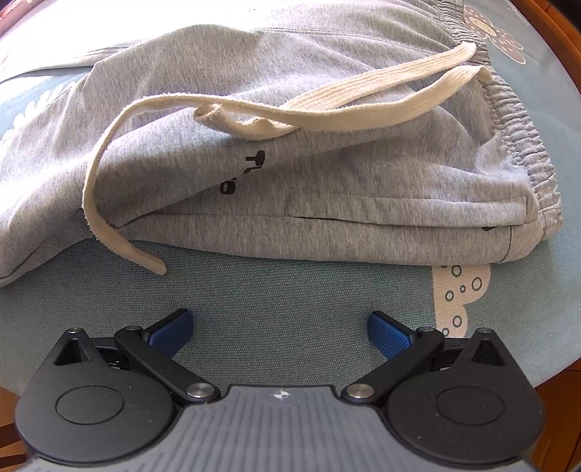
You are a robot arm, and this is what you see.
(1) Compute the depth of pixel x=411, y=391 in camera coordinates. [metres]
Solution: 0.053 m
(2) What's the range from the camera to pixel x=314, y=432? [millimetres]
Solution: 45 mm
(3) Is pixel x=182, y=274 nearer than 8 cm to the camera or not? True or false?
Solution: False
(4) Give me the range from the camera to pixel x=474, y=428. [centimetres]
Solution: 3.7 cm
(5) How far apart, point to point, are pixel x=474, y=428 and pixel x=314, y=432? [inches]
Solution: 1.4 in
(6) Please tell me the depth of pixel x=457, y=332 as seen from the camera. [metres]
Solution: 0.152 m
